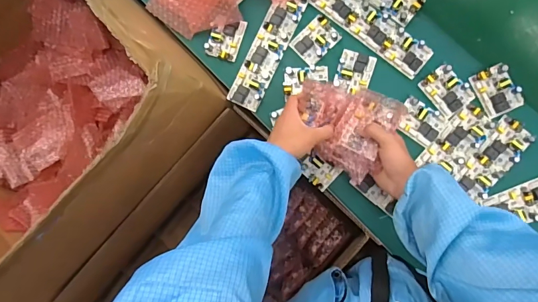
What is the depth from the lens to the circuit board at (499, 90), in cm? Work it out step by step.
Opposite edges: (486, 68), (510, 111)
Actual size across the line of sight ~ 8.3 cm
Apparent size = sqrt((510 - 486)**2 + (111 - 68)**2) = 49 px
Focal length ~ 380 px
Distance from the camera = focal length * actual size / apparent size = 380 * 8.3 / 49 = 64.4 cm
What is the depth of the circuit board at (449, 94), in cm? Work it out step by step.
Opposite edges: (431, 72), (463, 108)
Actual size across the line of sight ~ 8.4 cm
Apparent size = sqrt((463 - 431)**2 + (108 - 72)**2) = 48 px
Distance from the camera = focal length * actual size / apparent size = 380 * 8.4 / 48 = 66.5 cm
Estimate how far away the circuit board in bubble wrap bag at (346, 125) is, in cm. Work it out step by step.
Opposite edges: (307, 79), (394, 131)
Actual size across the line of sight ~ 15.8 cm
Apparent size = sqrt((394 - 307)**2 + (131 - 79)**2) = 101 px
Distance from the camera = focal length * actual size / apparent size = 380 * 15.8 / 101 = 59.4 cm
